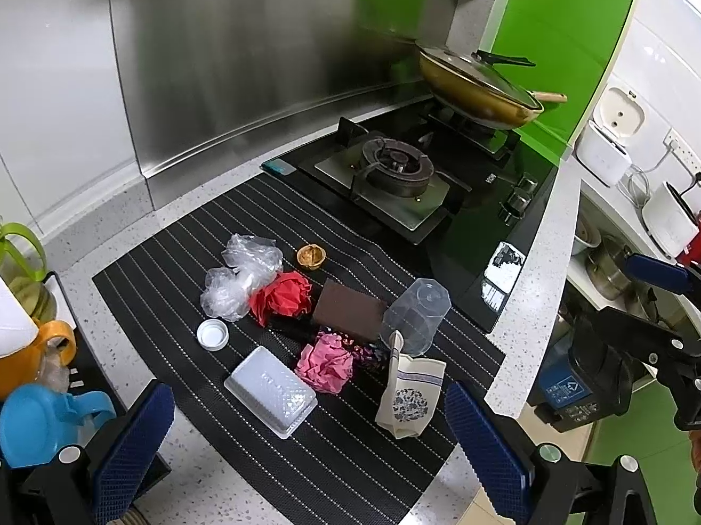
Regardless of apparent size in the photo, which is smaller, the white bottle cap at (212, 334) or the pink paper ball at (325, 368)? white bottle cap
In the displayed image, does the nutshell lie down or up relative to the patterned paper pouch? up
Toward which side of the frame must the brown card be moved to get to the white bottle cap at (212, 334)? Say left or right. left
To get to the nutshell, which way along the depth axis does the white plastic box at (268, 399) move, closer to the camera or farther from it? farther
